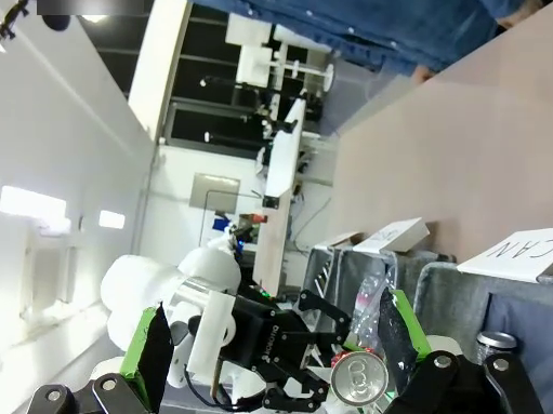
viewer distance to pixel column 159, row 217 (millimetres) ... 4726
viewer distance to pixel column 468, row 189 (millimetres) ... 540
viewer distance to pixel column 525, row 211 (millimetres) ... 387
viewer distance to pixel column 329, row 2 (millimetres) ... 656
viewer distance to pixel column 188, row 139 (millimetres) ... 4713
